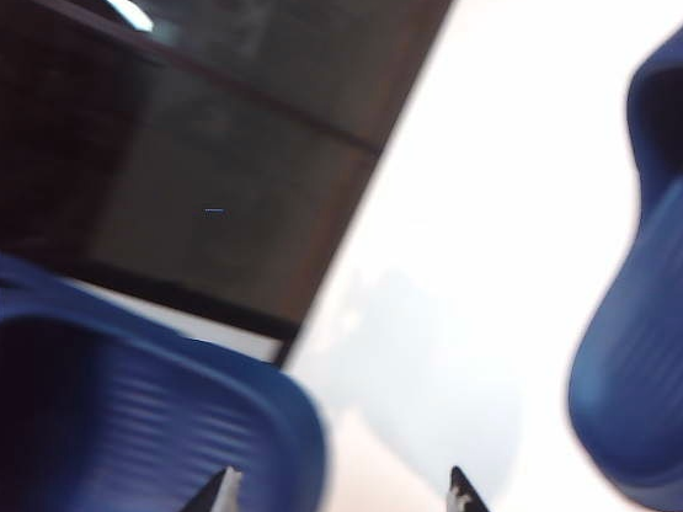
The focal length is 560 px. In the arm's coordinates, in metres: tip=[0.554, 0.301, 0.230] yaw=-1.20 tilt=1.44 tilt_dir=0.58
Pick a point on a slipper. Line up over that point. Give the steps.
Slipper: at (677, 378)
Going straight down, the gripper lands: below the image
Gap right in the image ~ -0.019 m
Gap up in the image ~ 0.083 m
Image right, in the arm's axes = (cos(yaw), sin(yaw)) = (cos(-1.20), sin(-1.20)) = (0.362, -0.932)
Image up, in the arm's axes = (-sin(yaw), cos(yaw)) = (0.932, 0.362)
Move = gap right * image right + gap up * image up = -0.019 * (0.362, -0.932) + 0.083 * (0.932, 0.362) = (0.070, 0.048) m
Goal = tip + move = (0.554, 0.301) + (0.070, 0.048) = (0.624, 0.349) m
Length of the move = sqrt(0.070**2 + 0.048**2) = 0.085 m
Lined up to begin with (within 0.02 m)? 0.085 >= 0.02, so no
